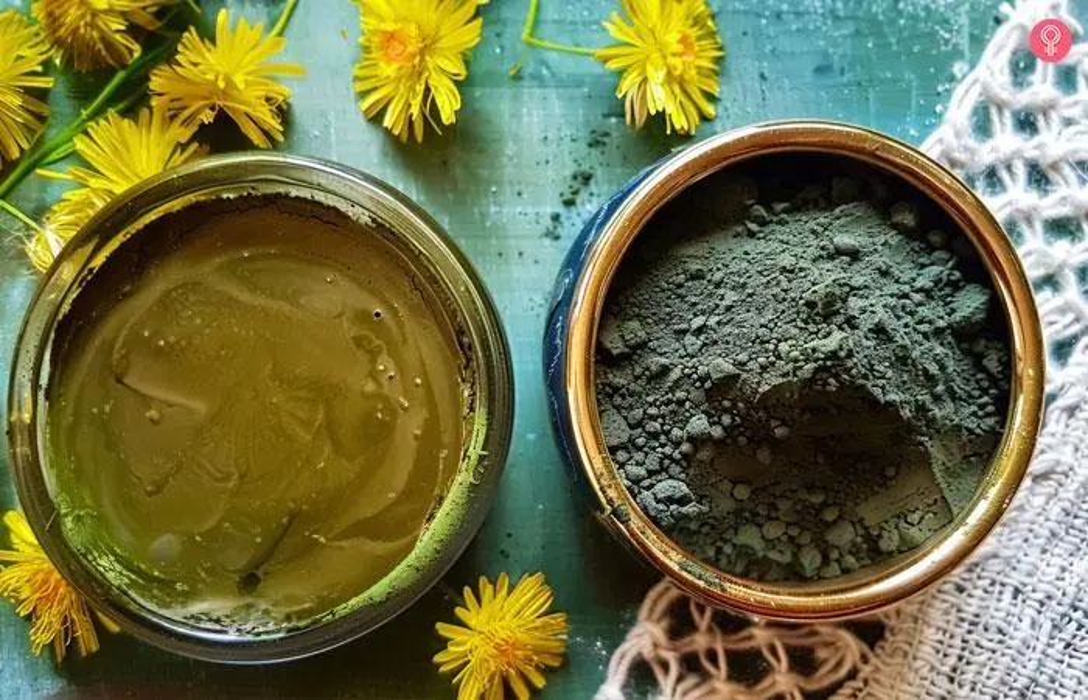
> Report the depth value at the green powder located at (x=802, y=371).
13.0 inches
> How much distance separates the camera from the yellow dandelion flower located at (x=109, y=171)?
14.2 inches
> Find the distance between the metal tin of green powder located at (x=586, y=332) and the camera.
13.2 inches
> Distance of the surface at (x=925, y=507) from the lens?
13.8 inches
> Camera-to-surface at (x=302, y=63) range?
14.7 inches
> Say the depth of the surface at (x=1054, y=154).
14.6 inches
